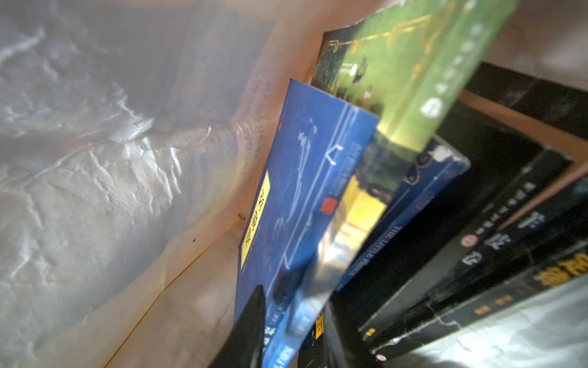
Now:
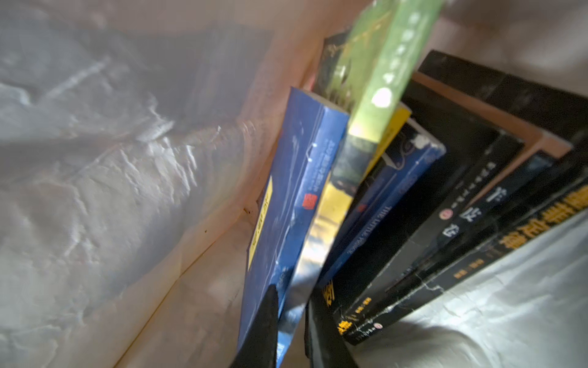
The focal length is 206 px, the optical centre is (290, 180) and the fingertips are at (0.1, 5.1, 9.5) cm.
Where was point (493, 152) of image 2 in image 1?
[533, 170]
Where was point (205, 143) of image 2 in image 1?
[192, 145]
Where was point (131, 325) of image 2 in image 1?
[99, 351]
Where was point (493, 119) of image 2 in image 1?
[530, 131]
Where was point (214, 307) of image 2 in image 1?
[200, 325]
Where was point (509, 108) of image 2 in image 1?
[542, 118]
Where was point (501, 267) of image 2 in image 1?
[529, 302]
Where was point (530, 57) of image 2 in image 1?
[560, 59]
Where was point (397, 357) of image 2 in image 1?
out of view
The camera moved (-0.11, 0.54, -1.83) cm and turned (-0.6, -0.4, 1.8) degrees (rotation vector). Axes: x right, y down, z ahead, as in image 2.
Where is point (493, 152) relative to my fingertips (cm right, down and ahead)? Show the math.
Same point in image 1: (533, 170)
Lens distortion: small
With the camera's turn undone = (533, 170) rotated by (0.6, 0.4, -1.8) degrees = (536, 160)
Parallax in x = 536 − 493 = 43 px
Pixels from centre = 536 − 290 = 246 px
Depth = (focal length × move right − pixels from centre × move ahead) / parallax = (206 × (-0.11) − 246 × (-1.83)) / 43 = (-22.66 − (-450.18)) / 43 = 427.52 / 43 = 9.9 cm
Right of the camera = (x − centre x) × depth / focal length = (493 − 290) × 9.9 / 206 = 9.8 cm
Down from the camera = (y − centre y) × depth / focal length = (152 − 180) × 9.9 / 206 = -1.3 cm
From the fingertips = (right, down, depth) − fingertips = (9.8, -1.3, 9.9) − (0.1, 5.1, 9.5) = (9.7, -6.4, 0.4) cm
Between the fingers? no
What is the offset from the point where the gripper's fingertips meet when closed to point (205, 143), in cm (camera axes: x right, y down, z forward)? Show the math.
Same point in image 1: (192, 145)
Lens distortion: small
With the camera's turn undone = (192, 145) rotated by (0.6, 0.4, -1.8) degrees = (193, 146)
Parallax in x = 193 − 205 = -12 px
Pixels from centre = 193 − 290 = -97 px
Depth = (focal length × move right − pixels from centre × move ahead) / parallax = (206 × (-0.11) − (-97) × (-1.83)) / (-12) = (-22.66 − 177.51) / (-12) = -200.17 / (-12) = 16.7 cm
Right of the camera ≈ -7.0 cm
Down from the camera ≈ -2.8 cm
From the fingertips = (right, down, depth) − fingertips = (-7.0, -2.8, 16.7) − (0.1, 5.1, 9.5) = (-7.1, -7.9, 7.2) cm
Between the fingers? no
